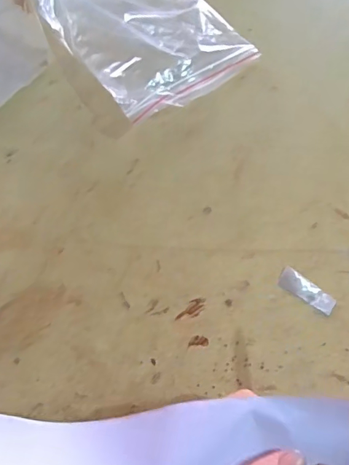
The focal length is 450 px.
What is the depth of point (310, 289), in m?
0.349
